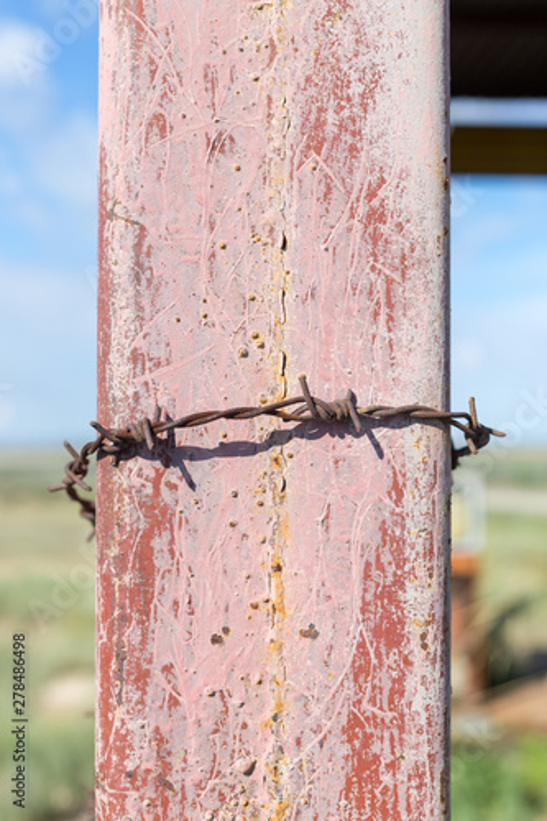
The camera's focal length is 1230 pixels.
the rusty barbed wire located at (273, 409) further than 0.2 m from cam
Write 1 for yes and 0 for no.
1
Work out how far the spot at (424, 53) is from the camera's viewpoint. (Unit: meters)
About 0.620 m.
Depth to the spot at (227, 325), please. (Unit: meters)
About 0.614 m.
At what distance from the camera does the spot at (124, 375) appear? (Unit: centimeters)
About 61.4 cm.
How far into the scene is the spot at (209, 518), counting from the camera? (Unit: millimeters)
About 610 mm.
